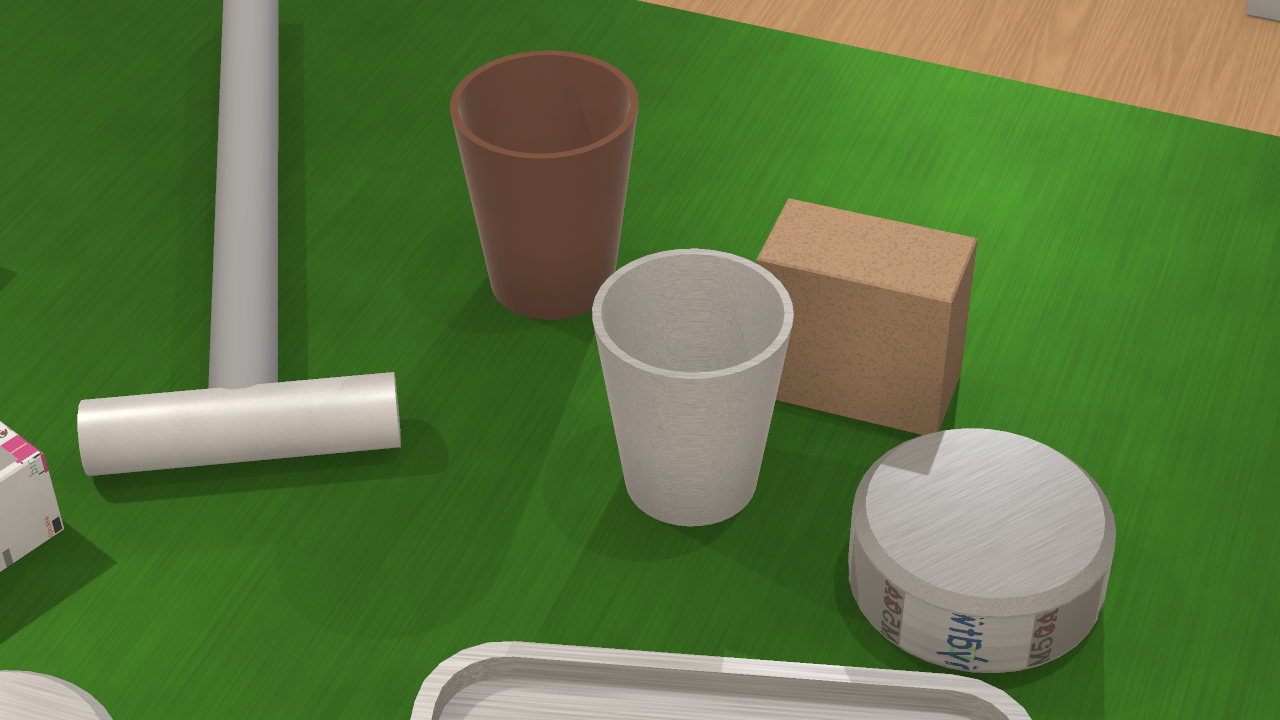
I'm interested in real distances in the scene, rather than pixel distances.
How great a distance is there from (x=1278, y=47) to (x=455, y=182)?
1558 mm

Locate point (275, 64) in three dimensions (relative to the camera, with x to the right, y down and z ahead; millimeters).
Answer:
(-158, -128, 920)

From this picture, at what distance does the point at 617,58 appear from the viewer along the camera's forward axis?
0.951 m

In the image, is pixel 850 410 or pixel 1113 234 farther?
pixel 1113 234

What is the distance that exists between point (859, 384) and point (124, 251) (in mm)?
303

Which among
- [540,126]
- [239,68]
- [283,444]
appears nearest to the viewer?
[283,444]

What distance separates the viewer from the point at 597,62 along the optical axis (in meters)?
0.799

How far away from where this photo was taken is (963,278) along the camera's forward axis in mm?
737

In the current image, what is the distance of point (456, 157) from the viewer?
896 mm

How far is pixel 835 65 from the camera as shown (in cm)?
94.6

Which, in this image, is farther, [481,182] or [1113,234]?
[1113,234]

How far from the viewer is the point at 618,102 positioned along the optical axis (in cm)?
79.6

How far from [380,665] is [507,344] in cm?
16.1

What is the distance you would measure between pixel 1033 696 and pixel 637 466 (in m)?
0.151

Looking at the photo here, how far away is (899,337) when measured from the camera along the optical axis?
2.430 ft

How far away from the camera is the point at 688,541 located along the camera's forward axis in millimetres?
729

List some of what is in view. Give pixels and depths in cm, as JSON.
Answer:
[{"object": "cup", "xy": [692, 417], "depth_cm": 69.0}, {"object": "box", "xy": [871, 314], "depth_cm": 73.8}]

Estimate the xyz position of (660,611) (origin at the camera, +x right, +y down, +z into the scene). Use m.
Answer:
(0.007, 0.083, 0.705)
